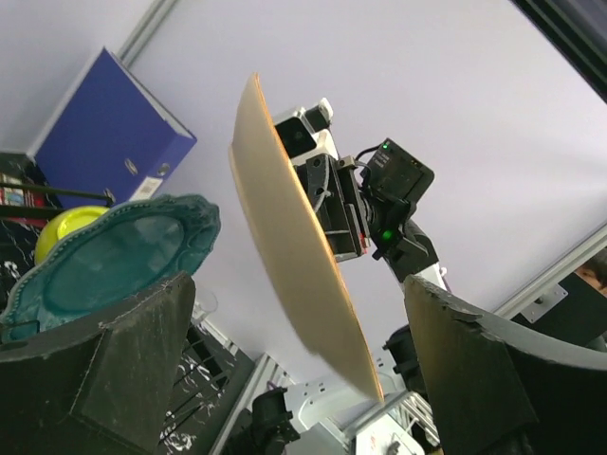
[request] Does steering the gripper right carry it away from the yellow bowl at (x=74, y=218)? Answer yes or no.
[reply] yes
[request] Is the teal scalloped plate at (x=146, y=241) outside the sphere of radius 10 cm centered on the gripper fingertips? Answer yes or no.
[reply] yes
